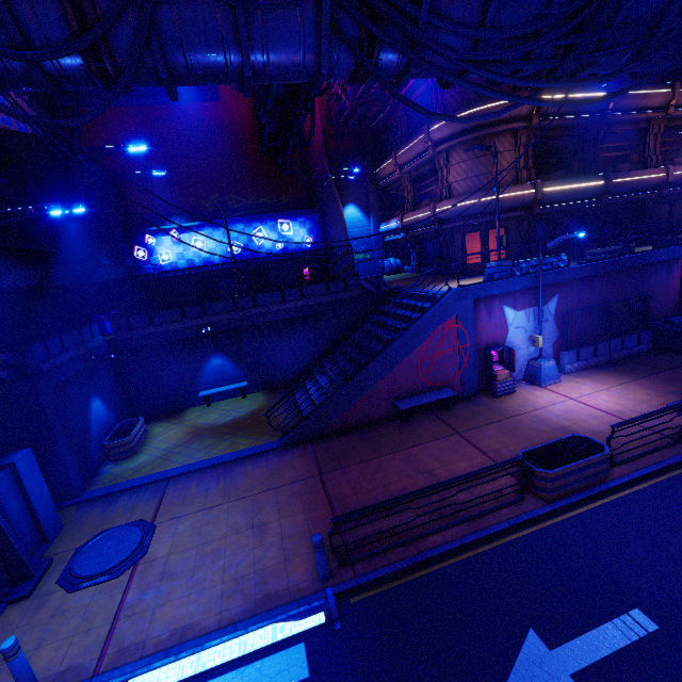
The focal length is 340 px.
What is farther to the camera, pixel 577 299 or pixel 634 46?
pixel 577 299

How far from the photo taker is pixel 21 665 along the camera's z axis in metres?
5.92

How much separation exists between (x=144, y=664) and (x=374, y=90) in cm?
2770

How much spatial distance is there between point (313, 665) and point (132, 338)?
15385 mm

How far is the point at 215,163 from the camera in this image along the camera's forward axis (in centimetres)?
2228

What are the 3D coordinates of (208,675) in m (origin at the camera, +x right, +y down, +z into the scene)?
(-2.35, 5.92, 6.04)

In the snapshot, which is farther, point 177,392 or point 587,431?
point 177,392

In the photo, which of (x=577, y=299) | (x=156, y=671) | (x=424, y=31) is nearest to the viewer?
(x=156, y=671)

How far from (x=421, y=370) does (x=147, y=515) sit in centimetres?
1050

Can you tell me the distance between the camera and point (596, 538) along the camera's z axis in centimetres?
748

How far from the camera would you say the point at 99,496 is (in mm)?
11367

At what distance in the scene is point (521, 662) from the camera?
5.55m

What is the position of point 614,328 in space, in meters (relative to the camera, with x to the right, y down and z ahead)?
(13.15, -0.59, 16.41)

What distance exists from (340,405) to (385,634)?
7.45 m

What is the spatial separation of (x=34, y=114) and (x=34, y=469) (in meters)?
19.5

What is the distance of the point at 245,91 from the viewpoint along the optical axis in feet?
23.4

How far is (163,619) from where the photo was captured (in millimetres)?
6953

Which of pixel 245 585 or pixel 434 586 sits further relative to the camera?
pixel 245 585

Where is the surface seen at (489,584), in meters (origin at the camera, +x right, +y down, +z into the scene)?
(2.99, 4.90, 6.86)

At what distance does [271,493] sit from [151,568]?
3.33 metres

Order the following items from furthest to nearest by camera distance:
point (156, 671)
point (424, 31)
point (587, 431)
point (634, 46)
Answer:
1. point (587, 431)
2. point (634, 46)
3. point (424, 31)
4. point (156, 671)

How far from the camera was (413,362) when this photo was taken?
44.6ft

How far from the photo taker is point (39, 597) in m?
7.93
